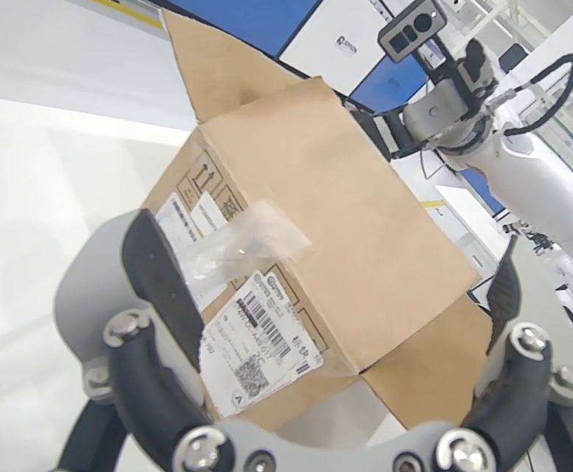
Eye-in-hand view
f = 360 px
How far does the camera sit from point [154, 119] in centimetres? Seen from the camera, point [154, 119] lies at a depth of 171.1 cm.
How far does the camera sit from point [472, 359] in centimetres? Seen from the camera, point [472, 359] lies at a depth of 32.8 cm.
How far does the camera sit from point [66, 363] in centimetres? Seen from the camera, point [66, 363] lies at a depth of 28.9 cm.
